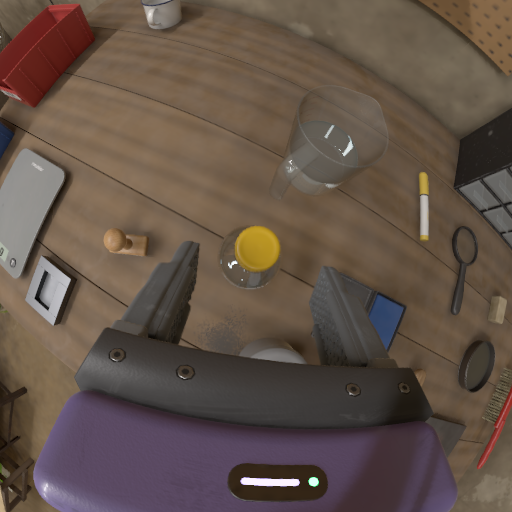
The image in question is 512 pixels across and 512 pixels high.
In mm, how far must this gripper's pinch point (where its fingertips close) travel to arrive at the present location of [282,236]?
250

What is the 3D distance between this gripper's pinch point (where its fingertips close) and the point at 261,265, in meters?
0.020

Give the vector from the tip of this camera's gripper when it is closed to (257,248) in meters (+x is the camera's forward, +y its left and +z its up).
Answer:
(0.020, 0.000, 0.016)

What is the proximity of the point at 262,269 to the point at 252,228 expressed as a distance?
2.8cm

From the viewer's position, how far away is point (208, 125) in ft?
1.318

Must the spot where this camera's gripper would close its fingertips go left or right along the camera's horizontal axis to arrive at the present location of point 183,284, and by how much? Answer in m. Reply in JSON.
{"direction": "left", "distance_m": 0.031}

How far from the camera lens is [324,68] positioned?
1.431ft

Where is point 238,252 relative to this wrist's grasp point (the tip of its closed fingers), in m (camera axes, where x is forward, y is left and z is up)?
(0.019, 0.013, 0.013)

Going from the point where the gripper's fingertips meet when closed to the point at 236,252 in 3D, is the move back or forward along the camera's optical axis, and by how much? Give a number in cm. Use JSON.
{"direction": "forward", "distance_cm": 2.0}

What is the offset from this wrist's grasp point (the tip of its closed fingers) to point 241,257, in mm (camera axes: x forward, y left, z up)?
(19, 11, 10)

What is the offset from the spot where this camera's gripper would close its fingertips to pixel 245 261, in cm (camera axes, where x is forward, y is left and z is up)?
(1.9, 0.8, 0.7)

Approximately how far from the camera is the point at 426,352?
40.5 cm

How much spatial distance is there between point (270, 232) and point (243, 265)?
0.029m

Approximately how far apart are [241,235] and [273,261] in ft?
0.090

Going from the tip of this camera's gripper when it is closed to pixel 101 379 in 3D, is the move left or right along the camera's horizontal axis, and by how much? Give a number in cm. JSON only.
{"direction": "left", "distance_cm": 3.6}

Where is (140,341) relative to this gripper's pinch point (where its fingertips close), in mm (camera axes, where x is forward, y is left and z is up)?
(-92, 31, -11)

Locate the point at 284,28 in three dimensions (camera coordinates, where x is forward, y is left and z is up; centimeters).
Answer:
(44.2, -6.6, 52.8)

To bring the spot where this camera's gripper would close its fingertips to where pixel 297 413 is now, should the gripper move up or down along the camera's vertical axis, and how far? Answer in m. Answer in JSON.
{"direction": "down", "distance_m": 0.025}

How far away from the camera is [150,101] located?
0.397 metres

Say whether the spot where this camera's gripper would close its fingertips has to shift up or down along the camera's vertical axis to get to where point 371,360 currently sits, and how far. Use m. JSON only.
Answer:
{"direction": "down", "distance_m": 0.026}
